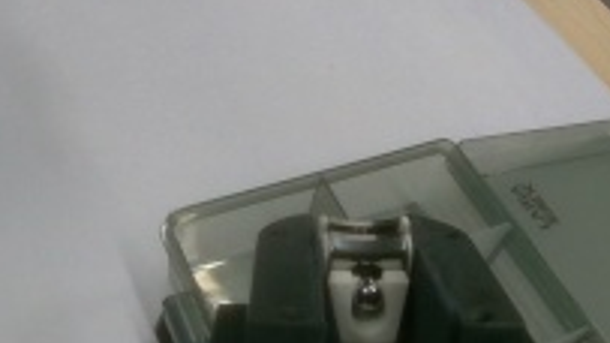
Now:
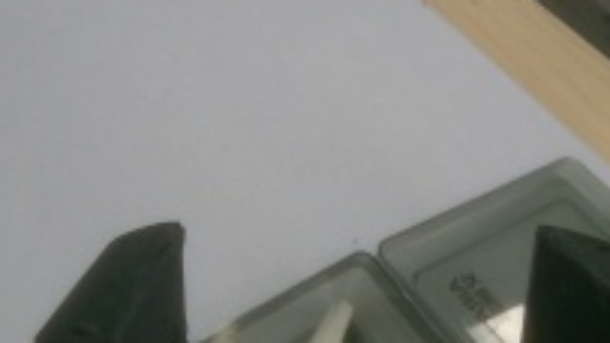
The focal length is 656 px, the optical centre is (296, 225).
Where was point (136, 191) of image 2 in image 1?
[255, 86]
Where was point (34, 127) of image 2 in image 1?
[176, 26]
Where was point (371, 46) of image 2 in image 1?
[460, 12]
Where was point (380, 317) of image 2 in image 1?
[451, 202]
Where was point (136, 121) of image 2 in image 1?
[259, 36]
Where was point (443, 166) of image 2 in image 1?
[512, 113]
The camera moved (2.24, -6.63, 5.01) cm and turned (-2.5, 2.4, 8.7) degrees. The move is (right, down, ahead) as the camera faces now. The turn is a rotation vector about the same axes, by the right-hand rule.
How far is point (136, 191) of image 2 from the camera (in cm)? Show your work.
Match in image 1: (255, 86)
Lens distortion: small
Without the rotation = (255, 86) rotated by (2.5, -2.4, -8.7) degrees = (204, 65)
Shift in y = 65 - 191 = -126 px
Pixels from centre = 65 - 225 = -160 px
Depth = (focal length * move down - pixels from centre * move ahead) / shift = (656 * (-6.63) - (-160) * 5.01) / (-126) = (-4349.28 - (-801.6)) / (-126) = -3547.68 / (-126) = 28.2 cm
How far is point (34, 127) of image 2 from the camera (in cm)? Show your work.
Match in image 1: (176, 26)
Lens distortion: small
Without the rotation = (176, 26) rotated by (2.5, -2.4, -8.7) degrees = (114, 15)
Shift in y = 15 - 127 = -112 px
Pixels from centre = 15 - 225 = -210 px
Depth = (focal length * move down - pixels from centre * move ahead) / shift = (656 * (-6.63) - (-210) * 5.01) / (-112) = (-4349.28 - (-1052.1)) / (-112) = -3297.18 / (-112) = 29.4 cm
